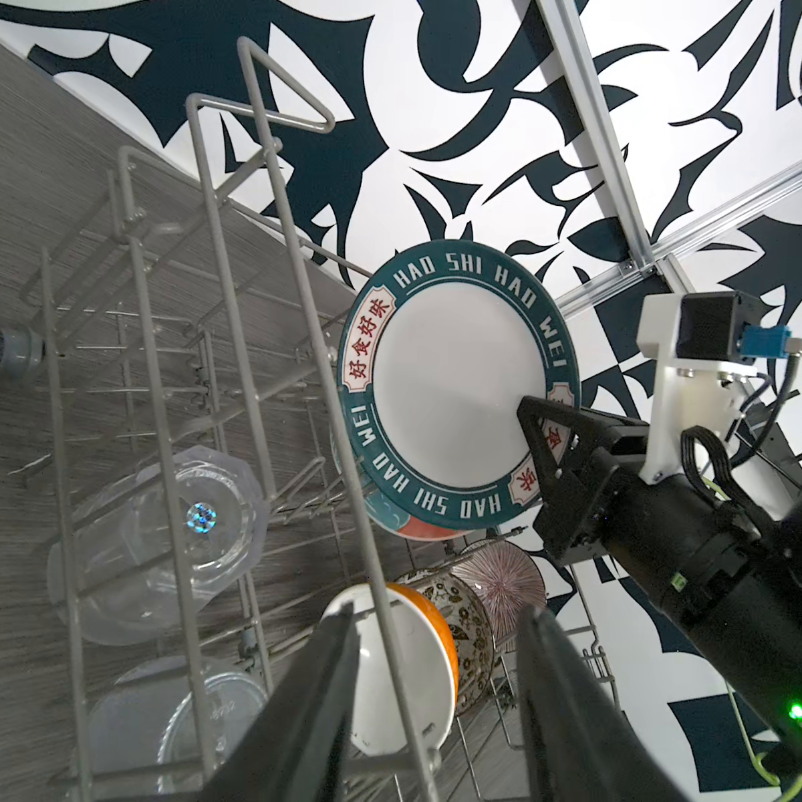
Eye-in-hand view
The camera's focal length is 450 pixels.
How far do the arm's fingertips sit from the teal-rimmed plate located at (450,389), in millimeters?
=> The fingertips are 257 mm from the teal-rimmed plate located at (450,389).
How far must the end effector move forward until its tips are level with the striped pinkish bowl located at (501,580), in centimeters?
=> About 27.5 cm along the axis.
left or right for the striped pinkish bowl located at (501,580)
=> Right for the striped pinkish bowl located at (501,580).
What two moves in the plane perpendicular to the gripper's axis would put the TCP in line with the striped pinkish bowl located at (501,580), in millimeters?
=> To line the gripper up with the striped pinkish bowl located at (501,580) in its own frame, it should move 76 mm to the right and 299 mm down.
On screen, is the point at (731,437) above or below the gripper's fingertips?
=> The point at (731,437) appears above the gripper's fingertips in the picture.
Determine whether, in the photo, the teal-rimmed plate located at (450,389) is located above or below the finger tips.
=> The teal-rimmed plate located at (450,389) appears above the finger tips in the photo.
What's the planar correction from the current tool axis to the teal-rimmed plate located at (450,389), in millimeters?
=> Aligning the claw with the teal-rimmed plate located at (450,389) in the gripper frame takes 16 mm to the right and 71 mm down.
